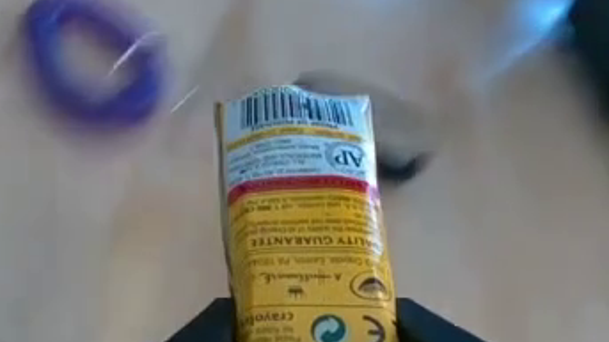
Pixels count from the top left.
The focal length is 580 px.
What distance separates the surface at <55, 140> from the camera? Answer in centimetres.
approximately 15.9 centimetres
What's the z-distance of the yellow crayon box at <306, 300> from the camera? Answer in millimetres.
approximately 91 millimetres
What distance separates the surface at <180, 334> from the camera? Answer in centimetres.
approximately 8.4 centimetres
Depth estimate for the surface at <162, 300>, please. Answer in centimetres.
approximately 14.0 centimetres
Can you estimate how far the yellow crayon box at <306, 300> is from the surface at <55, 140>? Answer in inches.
approximately 4.0 inches
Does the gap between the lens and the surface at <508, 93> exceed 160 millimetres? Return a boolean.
true
